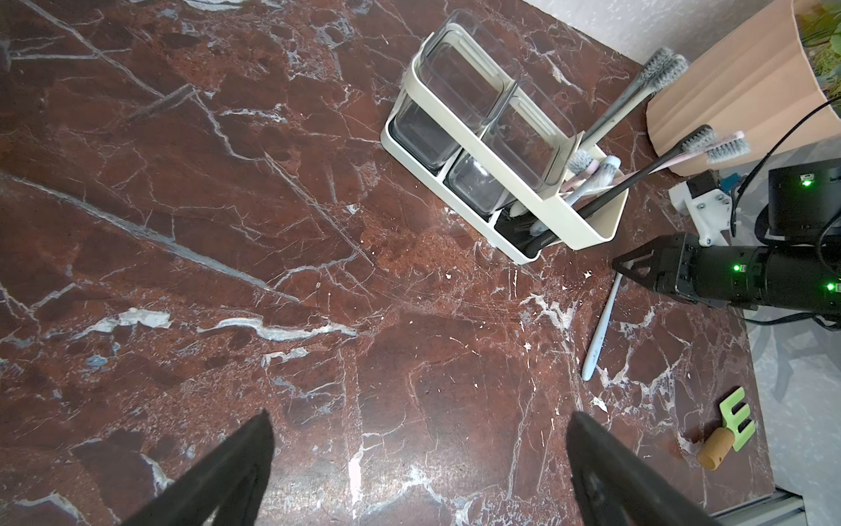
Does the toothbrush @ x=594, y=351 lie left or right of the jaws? Right, as far as I can tell.
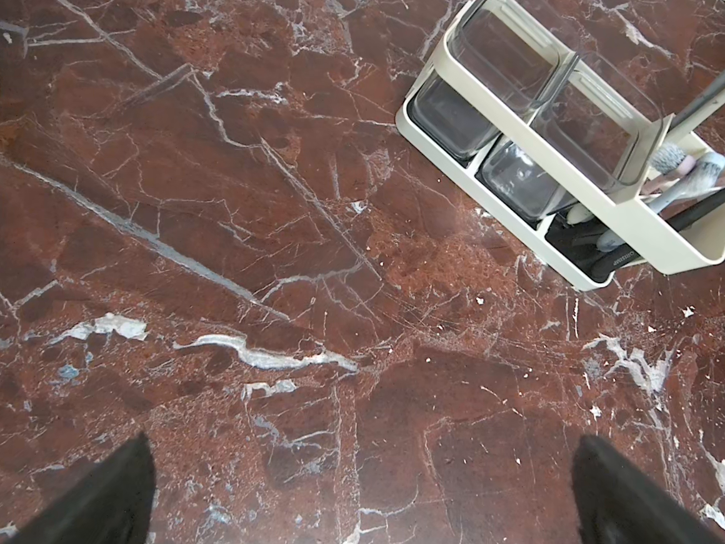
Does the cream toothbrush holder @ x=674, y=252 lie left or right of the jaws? Right, as far as I can tell.
